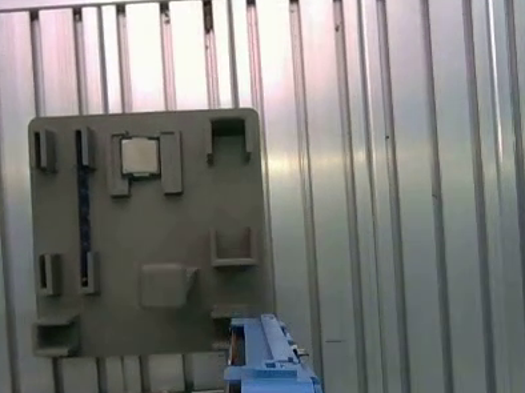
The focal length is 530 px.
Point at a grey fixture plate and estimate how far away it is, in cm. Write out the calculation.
Position in the image: (175, 213)
Edges: (145, 113), (155, 353)
Size in the image = sqrt((155 - 145)**2 + (353 - 113)**2) = 240 px
True size ~ 21.7 cm
Distance from the camera = focal length * true size / size in the image = 530 * 21.7 / 240 = 47.9 cm
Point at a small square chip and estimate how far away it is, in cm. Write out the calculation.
Position in the image: (139, 153)
Edges: (139, 137), (139, 177)
Size in the image = 177 - 137 = 40 px
True size ~ 3.6 cm
Distance from the camera = focal length * true size / size in the image = 530 * 3.6 / 40 = 47.7 cm
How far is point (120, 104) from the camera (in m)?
0.484
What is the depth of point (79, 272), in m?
0.476
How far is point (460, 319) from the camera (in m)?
0.489
